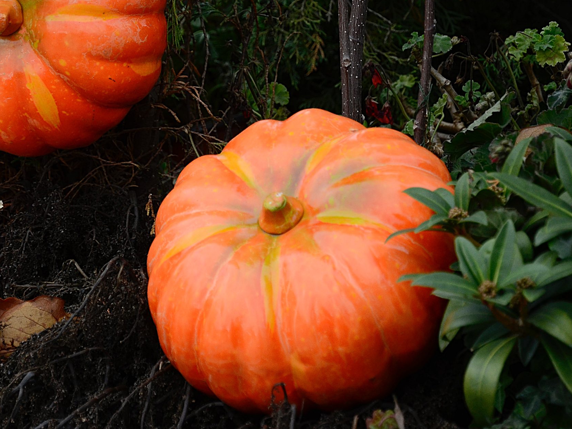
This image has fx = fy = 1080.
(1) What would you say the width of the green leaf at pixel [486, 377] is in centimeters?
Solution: About 2.9 centimeters.
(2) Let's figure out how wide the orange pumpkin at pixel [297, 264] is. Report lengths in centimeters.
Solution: About 29.5 centimeters.
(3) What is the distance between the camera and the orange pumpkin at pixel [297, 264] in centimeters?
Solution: About 103.8 centimeters.
